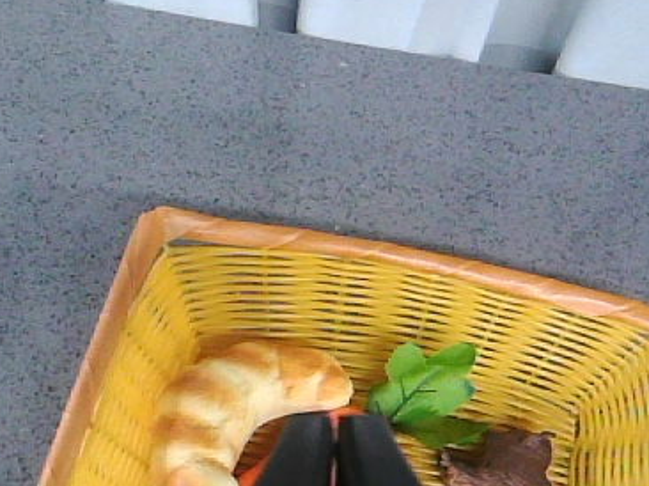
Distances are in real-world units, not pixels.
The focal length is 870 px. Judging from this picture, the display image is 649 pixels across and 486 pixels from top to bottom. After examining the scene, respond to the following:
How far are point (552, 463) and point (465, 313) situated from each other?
0.091 metres

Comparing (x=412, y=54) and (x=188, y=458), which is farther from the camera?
(x=412, y=54)

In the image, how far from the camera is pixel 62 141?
21.12 inches

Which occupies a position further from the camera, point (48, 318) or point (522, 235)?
point (522, 235)

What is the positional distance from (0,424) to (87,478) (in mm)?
86

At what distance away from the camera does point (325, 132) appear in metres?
0.563

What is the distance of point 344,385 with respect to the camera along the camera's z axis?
0.438 metres

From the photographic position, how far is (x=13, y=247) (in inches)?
19.52

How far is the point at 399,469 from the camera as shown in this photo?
3.68 inches

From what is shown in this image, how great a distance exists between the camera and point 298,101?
572 mm

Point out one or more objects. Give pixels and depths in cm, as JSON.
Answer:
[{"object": "yellow basket", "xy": [103, 392], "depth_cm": 39.4}]

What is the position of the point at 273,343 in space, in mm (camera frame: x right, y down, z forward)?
(-26, 52, 450)

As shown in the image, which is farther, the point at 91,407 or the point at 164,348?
the point at 164,348

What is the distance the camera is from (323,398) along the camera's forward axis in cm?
43.3

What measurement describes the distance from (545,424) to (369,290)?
0.394 feet

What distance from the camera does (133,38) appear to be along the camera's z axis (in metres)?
0.582

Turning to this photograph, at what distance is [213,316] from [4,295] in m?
0.118

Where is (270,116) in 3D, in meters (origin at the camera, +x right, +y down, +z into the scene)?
(-0.035, -0.082, 0.564)
